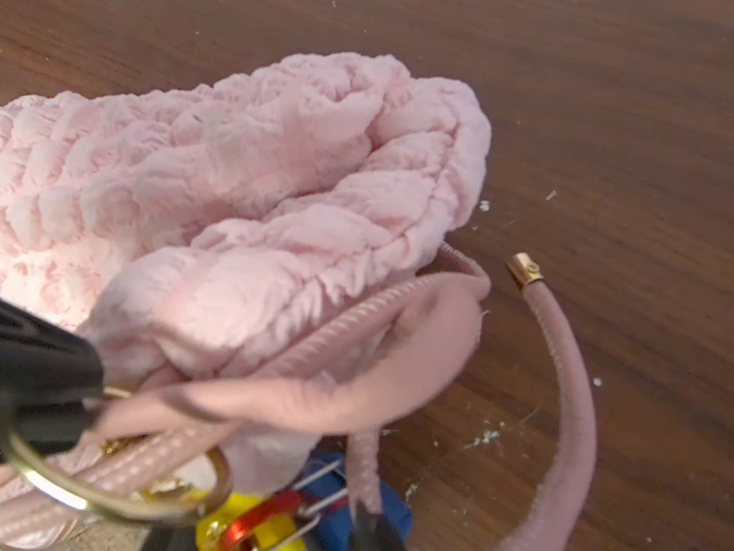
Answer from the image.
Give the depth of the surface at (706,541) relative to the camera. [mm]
approx. 205 millimeters
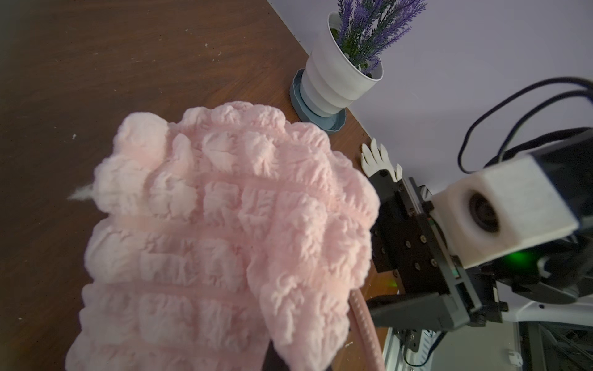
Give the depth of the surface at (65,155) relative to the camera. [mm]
approx. 210 millimeters
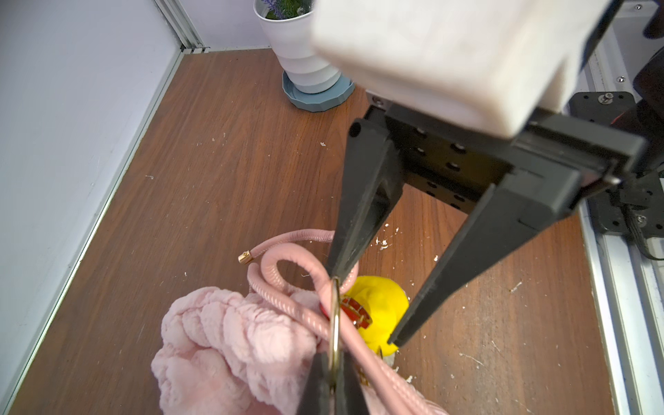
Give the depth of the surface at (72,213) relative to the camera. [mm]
approx. 390 millimeters
